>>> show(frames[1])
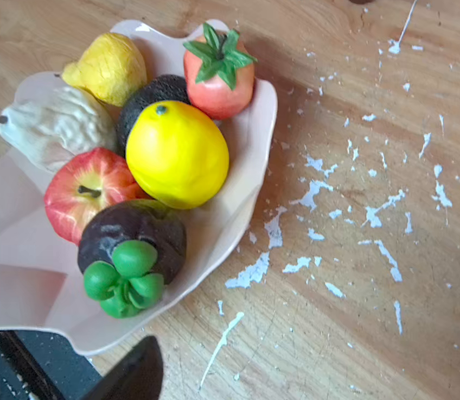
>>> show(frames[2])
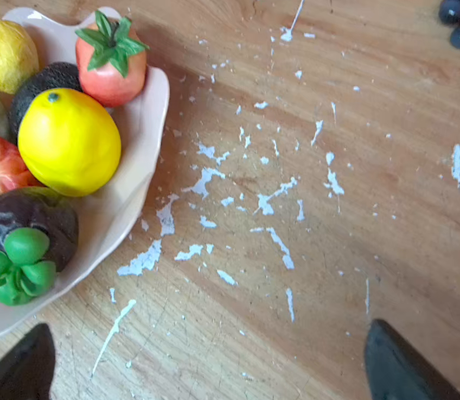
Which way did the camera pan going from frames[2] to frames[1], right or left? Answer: left
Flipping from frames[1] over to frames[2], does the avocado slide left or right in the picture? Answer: left
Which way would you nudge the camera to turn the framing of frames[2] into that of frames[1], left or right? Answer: left
